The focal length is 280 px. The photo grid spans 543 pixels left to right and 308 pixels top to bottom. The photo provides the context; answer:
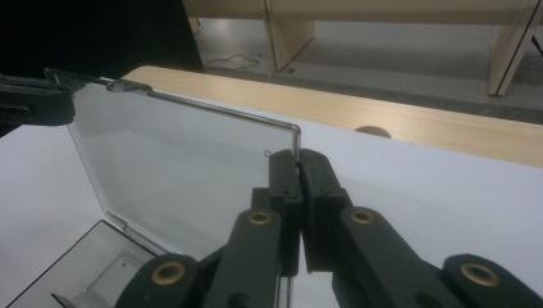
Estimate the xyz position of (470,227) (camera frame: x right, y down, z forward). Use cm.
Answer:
(16.6, 6.1, 23.0)

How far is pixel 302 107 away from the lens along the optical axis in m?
0.42

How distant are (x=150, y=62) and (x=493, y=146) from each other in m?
1.28

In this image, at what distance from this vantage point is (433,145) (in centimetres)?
32.8

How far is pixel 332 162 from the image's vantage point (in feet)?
1.01

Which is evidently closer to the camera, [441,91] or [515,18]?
[515,18]

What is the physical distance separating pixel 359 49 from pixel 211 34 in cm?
137.7

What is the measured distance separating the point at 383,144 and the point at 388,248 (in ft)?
0.91

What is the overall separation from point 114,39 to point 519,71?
195.7 cm

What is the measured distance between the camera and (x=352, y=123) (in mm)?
379

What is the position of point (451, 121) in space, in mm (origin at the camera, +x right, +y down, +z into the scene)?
(229, -42, 352)

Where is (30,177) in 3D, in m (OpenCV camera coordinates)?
(-0.325, 0.032, 0.372)

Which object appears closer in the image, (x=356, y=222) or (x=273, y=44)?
(x=356, y=222)

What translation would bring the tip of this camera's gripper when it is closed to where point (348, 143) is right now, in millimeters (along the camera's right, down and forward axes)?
(81, -19, 211)

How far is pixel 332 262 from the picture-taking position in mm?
77

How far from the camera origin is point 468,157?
28.1cm

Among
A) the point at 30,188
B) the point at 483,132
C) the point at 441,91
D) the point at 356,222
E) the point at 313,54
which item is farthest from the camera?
the point at 313,54

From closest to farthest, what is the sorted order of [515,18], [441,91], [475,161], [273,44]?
[475,161]
[515,18]
[441,91]
[273,44]

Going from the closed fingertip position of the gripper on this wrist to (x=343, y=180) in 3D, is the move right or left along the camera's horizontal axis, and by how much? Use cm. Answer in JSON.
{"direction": "right", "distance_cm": 6.6}

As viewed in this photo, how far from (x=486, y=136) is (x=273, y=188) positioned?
354 millimetres

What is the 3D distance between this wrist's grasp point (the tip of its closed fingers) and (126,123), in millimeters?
125

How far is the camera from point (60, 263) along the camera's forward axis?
217 mm

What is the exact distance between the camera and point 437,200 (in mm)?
252

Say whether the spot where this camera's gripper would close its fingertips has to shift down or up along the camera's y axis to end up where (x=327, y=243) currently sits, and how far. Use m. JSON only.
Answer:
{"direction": "down", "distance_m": 0.018}

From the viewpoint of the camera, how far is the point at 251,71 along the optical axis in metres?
1.92

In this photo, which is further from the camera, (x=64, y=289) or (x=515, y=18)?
(x=515, y=18)

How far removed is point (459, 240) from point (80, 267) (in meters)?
0.31
